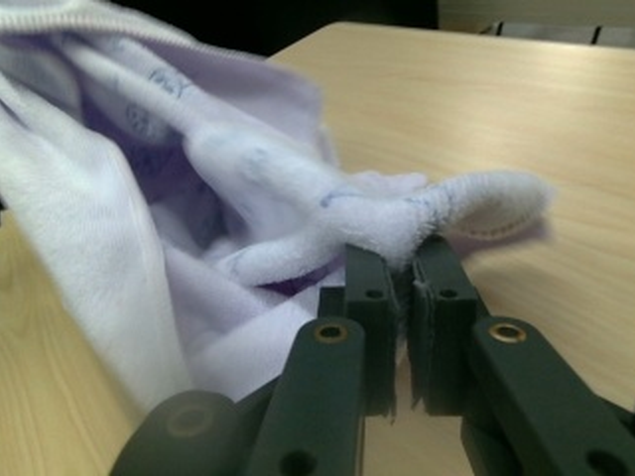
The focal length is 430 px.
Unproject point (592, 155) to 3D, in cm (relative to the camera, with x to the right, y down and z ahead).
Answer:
(19.5, -5.9, 28.9)

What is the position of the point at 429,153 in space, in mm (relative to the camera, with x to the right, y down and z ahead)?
(93, -70, 350)

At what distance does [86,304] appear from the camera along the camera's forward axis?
5.38 inches

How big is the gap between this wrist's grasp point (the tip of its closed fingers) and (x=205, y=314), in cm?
7.0

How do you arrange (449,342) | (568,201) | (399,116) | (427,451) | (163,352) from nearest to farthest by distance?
(449,342) < (163,352) < (427,451) < (568,201) < (399,116)

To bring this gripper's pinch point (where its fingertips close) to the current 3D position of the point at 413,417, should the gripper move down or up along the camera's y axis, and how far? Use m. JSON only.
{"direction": "down", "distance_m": 0.081}

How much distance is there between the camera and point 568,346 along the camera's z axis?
20.3 cm

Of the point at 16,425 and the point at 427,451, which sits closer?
the point at 427,451

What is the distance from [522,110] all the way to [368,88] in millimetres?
175

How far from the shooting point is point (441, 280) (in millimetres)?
82

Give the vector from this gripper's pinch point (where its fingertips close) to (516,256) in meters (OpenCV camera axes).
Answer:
(0.102, 0.005, 0.139)

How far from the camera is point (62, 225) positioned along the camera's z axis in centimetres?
15.5

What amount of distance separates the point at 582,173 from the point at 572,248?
0.234ft

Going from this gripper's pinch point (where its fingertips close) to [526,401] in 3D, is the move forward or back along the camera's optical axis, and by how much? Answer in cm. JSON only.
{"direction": "back", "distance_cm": 5.9}

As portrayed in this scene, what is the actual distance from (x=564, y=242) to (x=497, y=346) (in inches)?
8.58

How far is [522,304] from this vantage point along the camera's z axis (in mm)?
227

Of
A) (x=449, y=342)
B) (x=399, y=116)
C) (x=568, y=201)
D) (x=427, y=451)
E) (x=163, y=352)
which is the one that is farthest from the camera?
(x=399, y=116)

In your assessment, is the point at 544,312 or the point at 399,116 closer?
the point at 544,312

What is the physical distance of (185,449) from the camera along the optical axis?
0.168 ft

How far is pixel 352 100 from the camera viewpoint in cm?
46.2

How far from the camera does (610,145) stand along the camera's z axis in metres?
0.291

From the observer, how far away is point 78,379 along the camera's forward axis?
29.3cm

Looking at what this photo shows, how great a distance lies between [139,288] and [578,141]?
311mm

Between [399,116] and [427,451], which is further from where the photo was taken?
[399,116]

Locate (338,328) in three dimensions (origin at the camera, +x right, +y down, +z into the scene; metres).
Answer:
(0.004, 0.015, 0.071)

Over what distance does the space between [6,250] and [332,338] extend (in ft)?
1.619

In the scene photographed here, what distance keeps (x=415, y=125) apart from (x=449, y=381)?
0.341 metres
